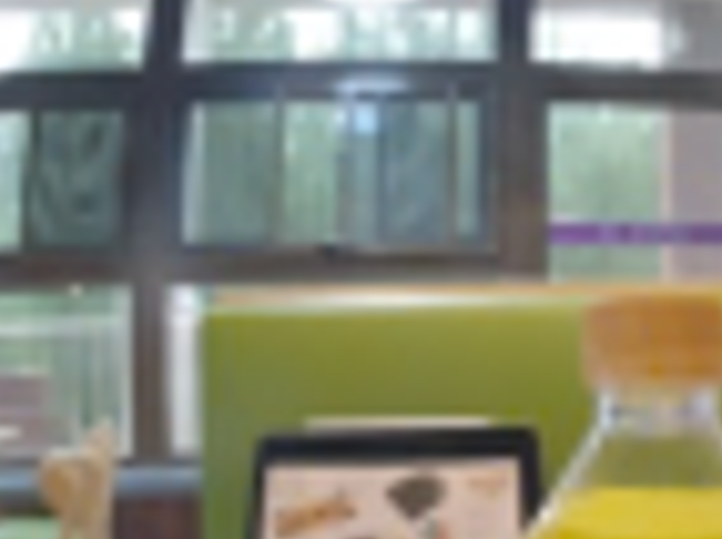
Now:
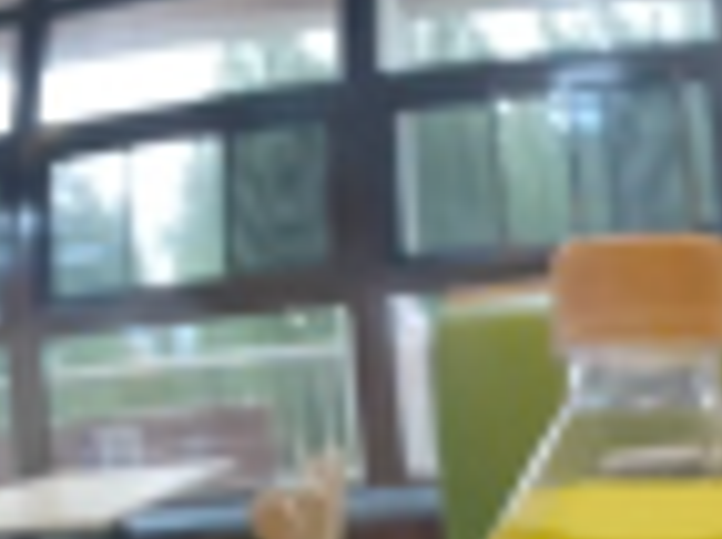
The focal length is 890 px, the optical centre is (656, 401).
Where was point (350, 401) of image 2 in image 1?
[124, 378]
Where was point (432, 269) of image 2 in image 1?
[207, 257]
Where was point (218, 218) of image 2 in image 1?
[19, 191]
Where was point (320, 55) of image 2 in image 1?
[128, 39]
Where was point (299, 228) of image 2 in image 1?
[91, 207]
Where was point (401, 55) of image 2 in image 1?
[204, 47]
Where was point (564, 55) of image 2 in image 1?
[352, 62]
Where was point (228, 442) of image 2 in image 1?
[6, 411]
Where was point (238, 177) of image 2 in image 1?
[42, 153]
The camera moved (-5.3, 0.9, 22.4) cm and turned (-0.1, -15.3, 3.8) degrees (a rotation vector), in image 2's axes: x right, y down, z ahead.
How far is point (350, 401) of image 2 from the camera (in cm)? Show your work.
Same point in image 1: (124, 378)
Lens distortion: too large to triangulate
Estimated depth ~ 288.8 cm
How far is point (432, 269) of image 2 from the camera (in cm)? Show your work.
Same point in image 1: (207, 257)
Lens distortion: too large to triangulate
Estimated depth ~ 287.3 cm
